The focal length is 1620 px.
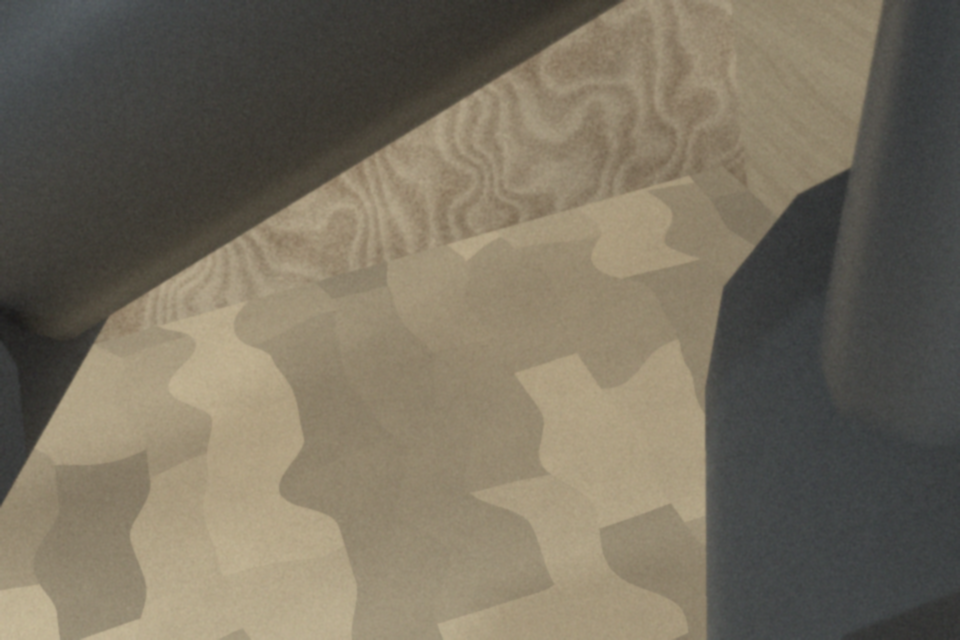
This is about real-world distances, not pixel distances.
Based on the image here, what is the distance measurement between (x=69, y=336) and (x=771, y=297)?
0.507 ft

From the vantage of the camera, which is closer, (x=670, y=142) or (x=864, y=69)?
(x=670, y=142)

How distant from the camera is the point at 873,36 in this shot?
8.712 ft

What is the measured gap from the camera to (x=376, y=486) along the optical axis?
0.63m

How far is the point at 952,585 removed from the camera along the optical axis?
18.5 cm

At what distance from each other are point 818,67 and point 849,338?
2453mm

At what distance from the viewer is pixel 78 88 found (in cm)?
25.7

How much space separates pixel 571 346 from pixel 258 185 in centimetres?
42.6

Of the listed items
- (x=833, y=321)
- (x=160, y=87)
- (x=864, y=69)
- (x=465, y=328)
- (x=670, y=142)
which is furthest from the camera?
(x=864, y=69)

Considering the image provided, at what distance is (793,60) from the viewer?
262.7cm

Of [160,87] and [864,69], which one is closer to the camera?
[160,87]

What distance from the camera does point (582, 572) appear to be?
565mm

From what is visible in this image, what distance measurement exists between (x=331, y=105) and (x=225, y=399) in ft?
1.52

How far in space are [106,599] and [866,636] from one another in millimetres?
450

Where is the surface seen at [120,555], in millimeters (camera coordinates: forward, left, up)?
(617, 137, -90)

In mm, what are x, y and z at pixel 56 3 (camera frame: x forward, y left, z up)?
(253, 66, 49)

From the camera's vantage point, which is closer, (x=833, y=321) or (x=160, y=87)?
(x=833, y=321)

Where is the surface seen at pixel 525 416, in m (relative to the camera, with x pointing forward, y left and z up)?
(0.651, -0.018, -0.039)

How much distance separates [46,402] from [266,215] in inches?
3.02

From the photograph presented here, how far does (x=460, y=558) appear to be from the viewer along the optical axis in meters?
0.58

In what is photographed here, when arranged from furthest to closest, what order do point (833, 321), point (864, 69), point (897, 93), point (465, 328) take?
point (864, 69)
point (465, 328)
point (833, 321)
point (897, 93)

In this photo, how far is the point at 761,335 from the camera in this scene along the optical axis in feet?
0.86

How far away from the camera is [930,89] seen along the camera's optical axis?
0.19 metres
